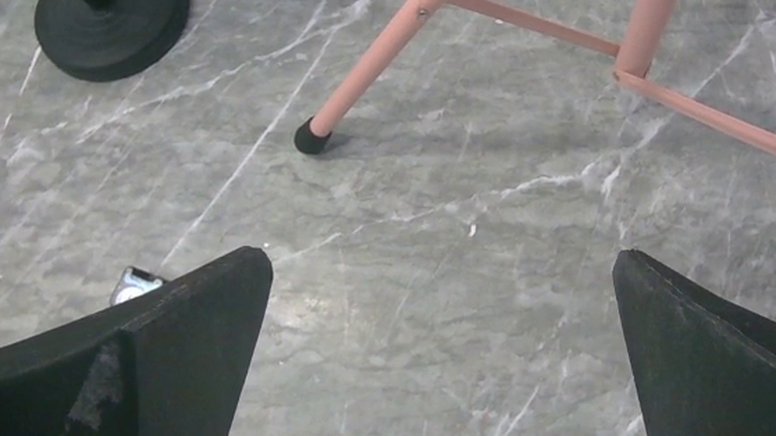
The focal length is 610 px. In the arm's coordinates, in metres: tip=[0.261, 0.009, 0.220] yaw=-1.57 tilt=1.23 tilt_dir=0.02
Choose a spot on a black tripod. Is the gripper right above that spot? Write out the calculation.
Black tripod: at (116, 0)
Going straight down, the gripper lands at: (477, 348)
Offset right in the image ≈ -0.257 m
Offset up in the image ≈ 0.240 m
Image right, in the arm's axes = (cos(yaw), sin(yaw)) = (cos(-1.57), sin(-1.57)) = (0.001, -1.000)
Image up, in the arm's axes = (-sin(yaw), cos(yaw)) = (1.000, 0.001)
Move = offset right * image right + offset up * image up = -0.257 * (0.001, -1.000) + 0.240 * (1.000, 0.001) = (0.240, 0.257) m
New position = tip + move = (0.261, 0.009) + (0.240, 0.257) = (0.501, 0.266) m
Length of the move = sqrt(0.240^2 + 0.257^2) = 0.352 m
Lined up (within 0.02 m)? 0.352 >= 0.02, so no
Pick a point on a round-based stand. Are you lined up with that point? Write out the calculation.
Round-based stand: at (103, 45)
Going straight down, the gripper lands at: (477, 348)
Offset right in the image ≈ -0.261 m
Offset up in the image ≈ 0.205 m
Image right, in the arm's axes = (cos(yaw), sin(yaw)) = (cos(-1.57), sin(-1.57)) = (0.001, -1.000)
Image up, in the arm's axes = (-sin(yaw), cos(yaw)) = (1.000, 0.001)
Move = offset right * image right + offset up * image up = -0.261 * (0.001, -1.000) + 0.205 * (1.000, 0.001) = (0.205, 0.261) m
New position = tip + move = (0.261, 0.009) + (0.205, 0.261) = (0.466, 0.270) m
Length of the move = sqrt(0.205^2 + 0.261^2) = 0.332 m
Lined up (within 0.02 m)? 0.332 >= 0.02, so no
